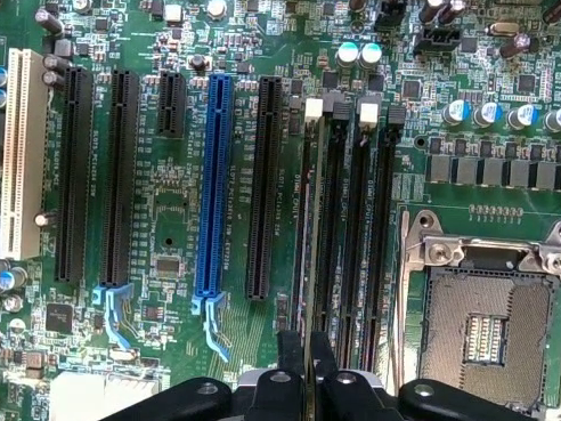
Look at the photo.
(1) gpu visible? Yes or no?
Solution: No
